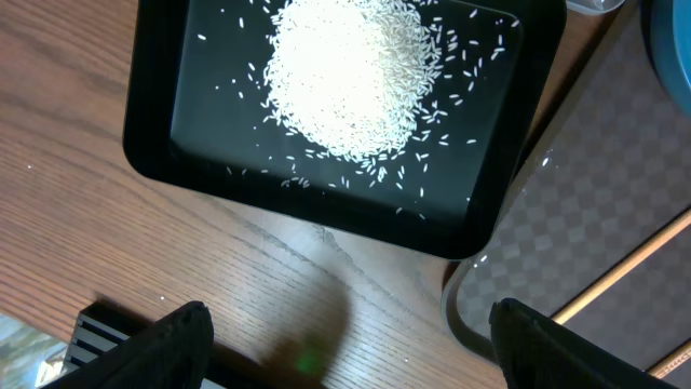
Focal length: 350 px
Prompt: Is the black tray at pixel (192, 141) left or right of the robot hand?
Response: Confirmed: left.

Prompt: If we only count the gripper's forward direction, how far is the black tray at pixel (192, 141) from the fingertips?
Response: Roughly 206mm ahead of the tips.

